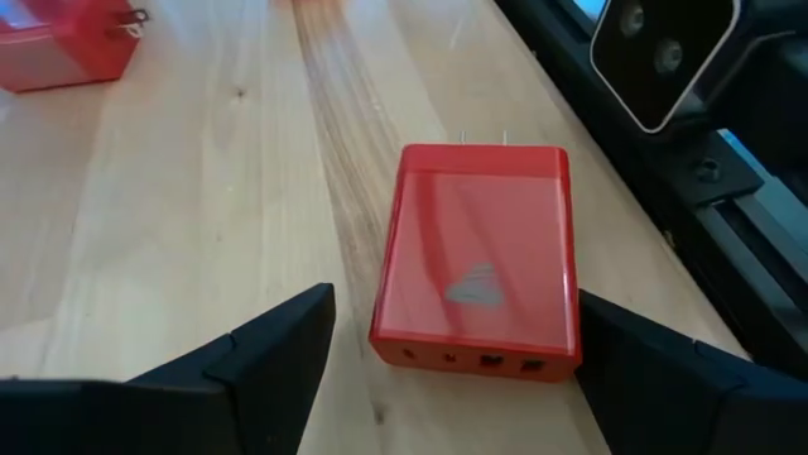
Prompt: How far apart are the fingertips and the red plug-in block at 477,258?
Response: Around 2.1 cm

